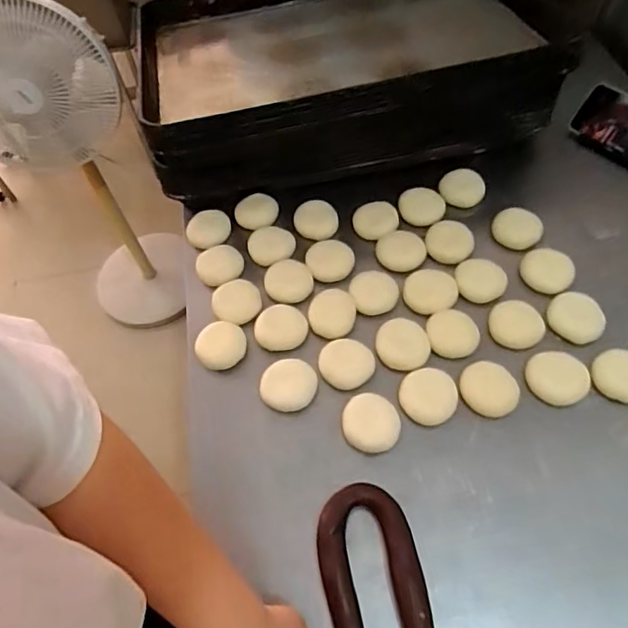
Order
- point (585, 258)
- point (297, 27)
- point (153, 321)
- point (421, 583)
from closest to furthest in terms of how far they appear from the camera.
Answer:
point (421, 583) < point (585, 258) < point (297, 27) < point (153, 321)

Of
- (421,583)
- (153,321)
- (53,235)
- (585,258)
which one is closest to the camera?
(421,583)

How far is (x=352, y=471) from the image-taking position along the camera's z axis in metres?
0.57

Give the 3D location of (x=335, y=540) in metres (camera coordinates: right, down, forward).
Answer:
(0.020, 0.226, 0.532)

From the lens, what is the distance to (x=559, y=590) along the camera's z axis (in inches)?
20.30

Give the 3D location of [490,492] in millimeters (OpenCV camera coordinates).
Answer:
(186, 188, 567)

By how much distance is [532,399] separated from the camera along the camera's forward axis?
2.009 feet

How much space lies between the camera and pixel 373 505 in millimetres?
554

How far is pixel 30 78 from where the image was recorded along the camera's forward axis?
99.0 centimetres

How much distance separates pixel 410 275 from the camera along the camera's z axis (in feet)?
2.29

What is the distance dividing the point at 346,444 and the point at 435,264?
27.6 centimetres

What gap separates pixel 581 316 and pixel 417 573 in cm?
35.9

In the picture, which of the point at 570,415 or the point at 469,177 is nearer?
the point at 570,415

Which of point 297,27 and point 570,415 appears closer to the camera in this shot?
point 570,415

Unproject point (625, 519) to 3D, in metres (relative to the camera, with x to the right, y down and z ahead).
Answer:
(0.309, 0.203, 0.536)

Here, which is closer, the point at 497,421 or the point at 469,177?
the point at 497,421

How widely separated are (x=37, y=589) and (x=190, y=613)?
174 mm

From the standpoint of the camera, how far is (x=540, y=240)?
0.71m

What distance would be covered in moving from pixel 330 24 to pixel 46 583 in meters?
0.93

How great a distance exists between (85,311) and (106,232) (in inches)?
12.04

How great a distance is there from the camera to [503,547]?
53.8 centimetres

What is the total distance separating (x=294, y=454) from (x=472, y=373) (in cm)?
22.7

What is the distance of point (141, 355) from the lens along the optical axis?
1.64 metres
